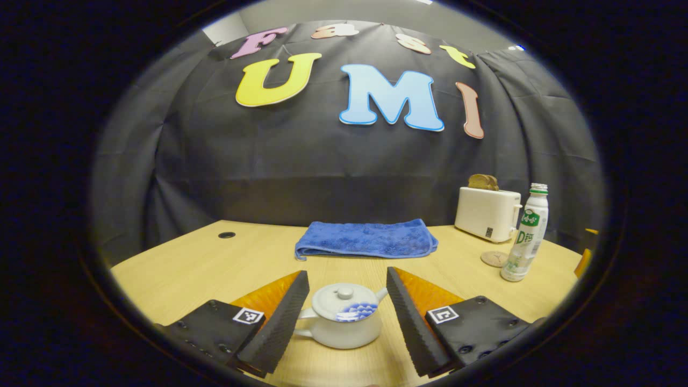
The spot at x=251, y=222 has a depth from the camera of 58.5 cm.
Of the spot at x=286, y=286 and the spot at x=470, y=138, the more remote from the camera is the spot at x=470, y=138.
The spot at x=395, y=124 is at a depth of 51.7 cm.
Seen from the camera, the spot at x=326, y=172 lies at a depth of 54.3 cm.
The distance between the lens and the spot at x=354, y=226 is 52.2 cm.
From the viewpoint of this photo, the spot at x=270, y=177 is 54.7 cm away.
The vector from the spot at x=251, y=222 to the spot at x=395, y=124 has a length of 66.1 cm.
